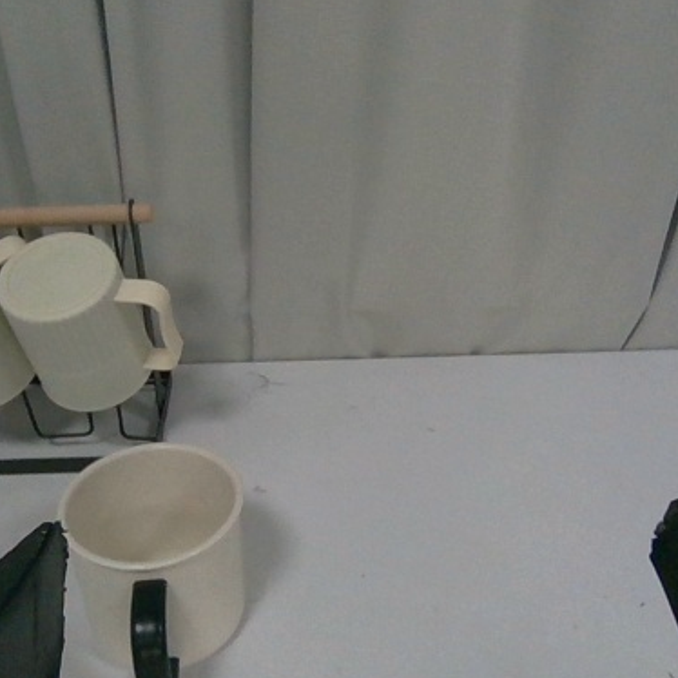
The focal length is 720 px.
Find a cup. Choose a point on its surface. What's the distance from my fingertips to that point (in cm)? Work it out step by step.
Where the fingertips would meet: at (329, 526), depth ≈ 10.0 cm
Cup: at (149, 517), depth ≈ 43.2 cm
Ahead = object depth − fingertip depth = 43.2 − 10.0 = 33.2 cm
Right of the fingertips ≈ -8.1 cm
Down from the fingertips ≈ 6.9 cm
Straight-line distance = √(ahead² + right² + down²) = √(33.2² + (-8.1)² + 6.9²) = 34.9 cm
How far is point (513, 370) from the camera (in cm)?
64.2
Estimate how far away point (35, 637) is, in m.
0.09
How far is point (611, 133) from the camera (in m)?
0.52
